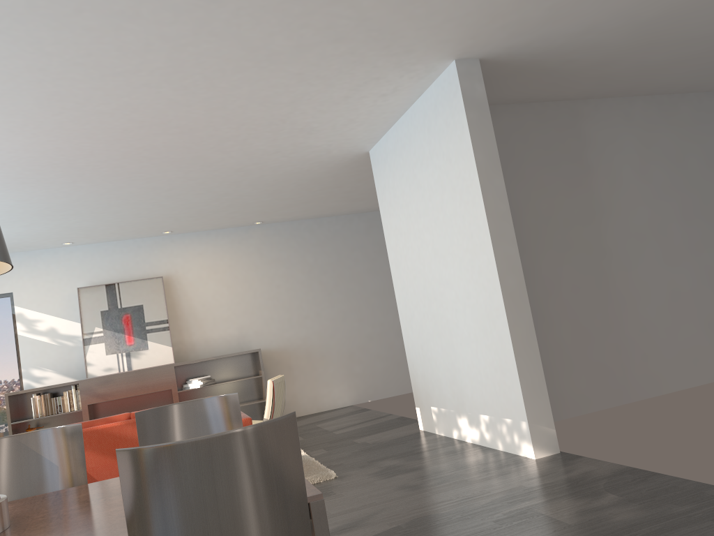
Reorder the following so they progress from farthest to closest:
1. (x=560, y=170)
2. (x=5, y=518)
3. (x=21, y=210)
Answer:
1. (x=21, y=210)
2. (x=560, y=170)
3. (x=5, y=518)

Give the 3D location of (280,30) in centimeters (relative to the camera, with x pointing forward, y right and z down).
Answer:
(400, -49, -150)

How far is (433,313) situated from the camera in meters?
5.97

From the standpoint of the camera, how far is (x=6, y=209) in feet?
22.3

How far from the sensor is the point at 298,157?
6811 mm

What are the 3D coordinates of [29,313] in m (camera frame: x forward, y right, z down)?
(8.94, -4.74, 0.74)

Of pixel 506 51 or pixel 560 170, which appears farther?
pixel 560 170

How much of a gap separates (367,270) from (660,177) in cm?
505

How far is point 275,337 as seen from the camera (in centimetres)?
991

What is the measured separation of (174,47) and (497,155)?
2.53 meters

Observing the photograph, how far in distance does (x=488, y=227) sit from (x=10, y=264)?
11.3 ft

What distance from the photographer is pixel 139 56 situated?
13.2 ft

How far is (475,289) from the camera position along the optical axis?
201 inches

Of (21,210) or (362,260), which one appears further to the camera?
(362,260)

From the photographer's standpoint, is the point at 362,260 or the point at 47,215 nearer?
the point at 47,215

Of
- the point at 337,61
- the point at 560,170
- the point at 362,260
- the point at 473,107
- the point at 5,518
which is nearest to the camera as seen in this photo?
the point at 5,518

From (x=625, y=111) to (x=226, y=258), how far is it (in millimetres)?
6123

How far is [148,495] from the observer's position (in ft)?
5.02

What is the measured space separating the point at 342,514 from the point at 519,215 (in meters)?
3.39

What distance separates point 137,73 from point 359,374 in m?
6.91

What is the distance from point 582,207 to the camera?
6.32 m

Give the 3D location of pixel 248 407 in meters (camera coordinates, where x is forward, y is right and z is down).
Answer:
(9.46, -1.66, 2.21)

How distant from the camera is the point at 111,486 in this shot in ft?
8.28
